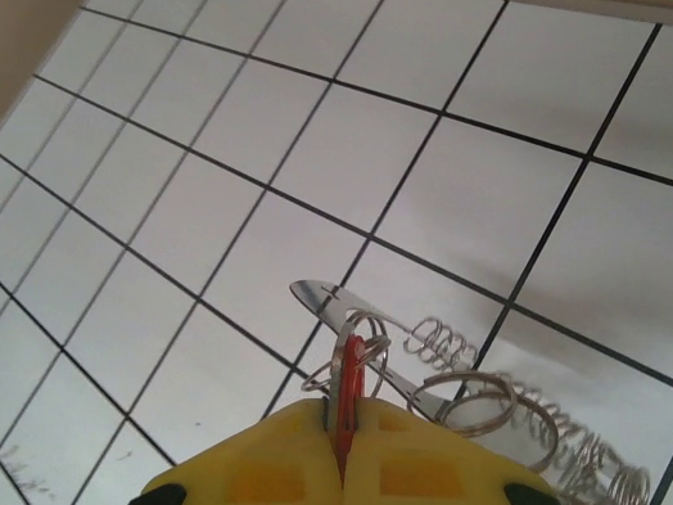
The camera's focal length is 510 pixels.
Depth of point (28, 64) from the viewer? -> 62.5 centimetres
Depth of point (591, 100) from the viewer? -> 31.1 centimetres
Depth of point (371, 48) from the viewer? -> 39.6 centimetres
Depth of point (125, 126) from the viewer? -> 49.0 centimetres
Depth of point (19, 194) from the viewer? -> 52.4 centimetres
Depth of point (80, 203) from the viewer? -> 47.8 centimetres
